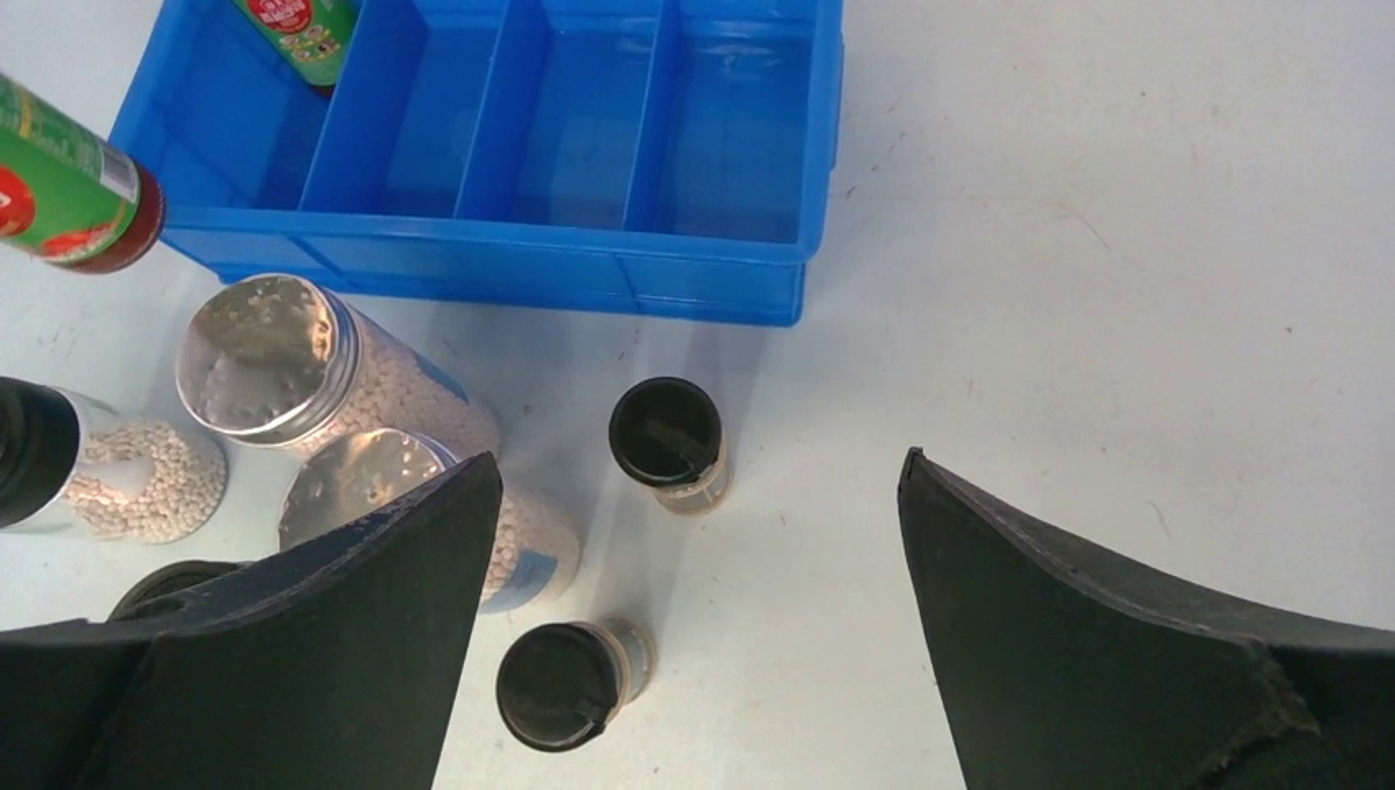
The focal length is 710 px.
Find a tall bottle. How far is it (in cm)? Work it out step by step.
Pixel: (79, 193)
Opposite edges: (18, 247), (93, 134)
Span in the image = sqrt((93 - 18)^2 + (247 - 134)^2) = 136 px
Real span ≈ 4.7 cm
Distance = focal length * real span / span in the image = 710 * 4.7 / 136 = 24.5 cm
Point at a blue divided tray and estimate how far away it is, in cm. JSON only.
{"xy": [565, 152], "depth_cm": 41.3}
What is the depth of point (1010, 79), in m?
0.407
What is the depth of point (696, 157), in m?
0.406
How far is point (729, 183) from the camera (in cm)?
40.0
